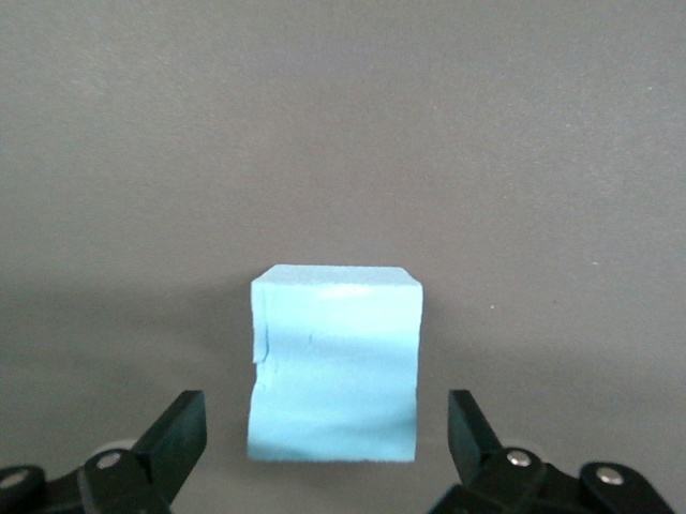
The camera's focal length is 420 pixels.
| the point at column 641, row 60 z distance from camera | 19.3 centimeters |
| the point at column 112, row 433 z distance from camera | 19.8 centimeters |
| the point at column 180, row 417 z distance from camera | 13.1 centimeters |
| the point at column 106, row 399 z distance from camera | 19.6 centimeters |
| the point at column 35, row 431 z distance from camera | 19.6 centimeters |
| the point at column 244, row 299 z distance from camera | 19.5 centimeters |
